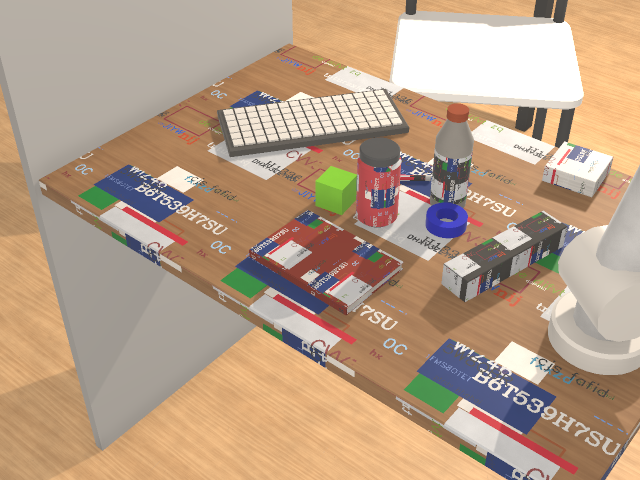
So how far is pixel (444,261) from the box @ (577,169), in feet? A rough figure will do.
approximately 1 ft

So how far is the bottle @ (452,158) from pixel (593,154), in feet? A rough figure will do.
approximately 1 ft

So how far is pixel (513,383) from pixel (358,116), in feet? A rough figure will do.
approximately 2 ft

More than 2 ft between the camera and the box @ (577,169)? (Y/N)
Y

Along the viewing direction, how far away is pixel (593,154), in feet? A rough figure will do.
approximately 4 ft

